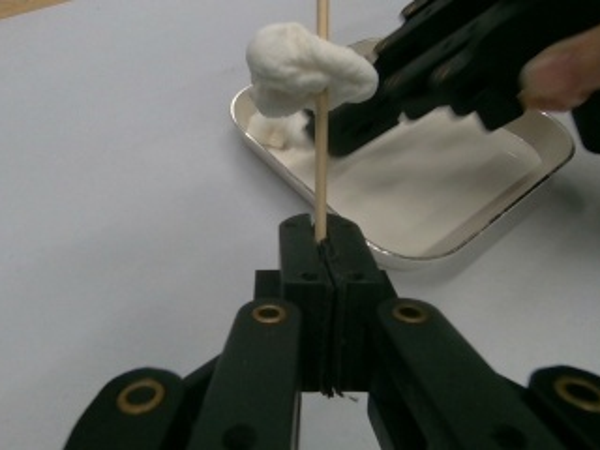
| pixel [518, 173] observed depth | 9 in. |
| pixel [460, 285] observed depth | 7 in. |
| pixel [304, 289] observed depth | 3 in. |
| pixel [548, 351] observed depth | 7 in. |
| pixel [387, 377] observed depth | 3 in. |
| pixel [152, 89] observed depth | 11 in. |
